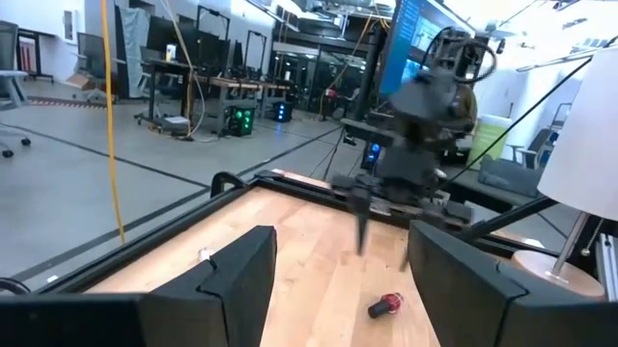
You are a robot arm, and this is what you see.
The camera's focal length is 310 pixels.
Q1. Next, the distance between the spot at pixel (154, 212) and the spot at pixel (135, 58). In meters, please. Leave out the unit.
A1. 4.02

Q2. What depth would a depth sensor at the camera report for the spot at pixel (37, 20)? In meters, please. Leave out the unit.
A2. 5.04

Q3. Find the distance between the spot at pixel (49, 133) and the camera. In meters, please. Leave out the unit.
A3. 3.40

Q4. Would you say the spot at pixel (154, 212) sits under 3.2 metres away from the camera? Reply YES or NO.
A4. YES

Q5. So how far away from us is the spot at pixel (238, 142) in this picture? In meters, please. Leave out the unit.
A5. 4.57

